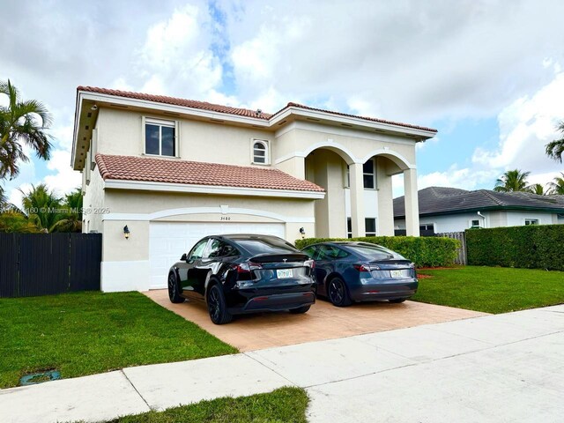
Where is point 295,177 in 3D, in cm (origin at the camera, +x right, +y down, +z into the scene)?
(57, -140, 1638)

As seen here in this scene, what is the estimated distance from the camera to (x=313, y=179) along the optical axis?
66.0 ft

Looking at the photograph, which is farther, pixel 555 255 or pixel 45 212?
pixel 45 212

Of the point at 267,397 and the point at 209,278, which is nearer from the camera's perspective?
the point at 267,397

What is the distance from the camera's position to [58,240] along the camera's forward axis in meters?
11.4

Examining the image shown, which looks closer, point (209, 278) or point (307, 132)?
point (209, 278)

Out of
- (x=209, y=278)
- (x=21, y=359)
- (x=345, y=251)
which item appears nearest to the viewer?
(x=21, y=359)

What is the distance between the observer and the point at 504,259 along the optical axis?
1694 centimetres

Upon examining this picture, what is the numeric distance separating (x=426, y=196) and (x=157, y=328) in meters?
27.8

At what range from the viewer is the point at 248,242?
24.9ft

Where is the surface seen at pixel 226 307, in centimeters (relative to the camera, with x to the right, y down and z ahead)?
(-98, 169, 695)

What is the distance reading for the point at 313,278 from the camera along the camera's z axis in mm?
7438

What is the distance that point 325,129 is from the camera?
57.3ft

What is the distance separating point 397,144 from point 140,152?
1195cm

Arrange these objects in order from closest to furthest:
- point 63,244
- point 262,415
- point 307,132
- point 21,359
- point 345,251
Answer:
point 262,415 → point 21,359 → point 345,251 → point 63,244 → point 307,132

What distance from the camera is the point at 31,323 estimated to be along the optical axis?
23.5 feet

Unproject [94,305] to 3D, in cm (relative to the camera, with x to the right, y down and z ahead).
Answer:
(-431, 216, 910)

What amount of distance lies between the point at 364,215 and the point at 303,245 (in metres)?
5.59

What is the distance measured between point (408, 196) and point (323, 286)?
38.5 feet

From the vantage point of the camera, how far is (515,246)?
16.6 m

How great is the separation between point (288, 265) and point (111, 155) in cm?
997

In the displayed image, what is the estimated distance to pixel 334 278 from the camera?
360 inches

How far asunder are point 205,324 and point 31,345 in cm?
269
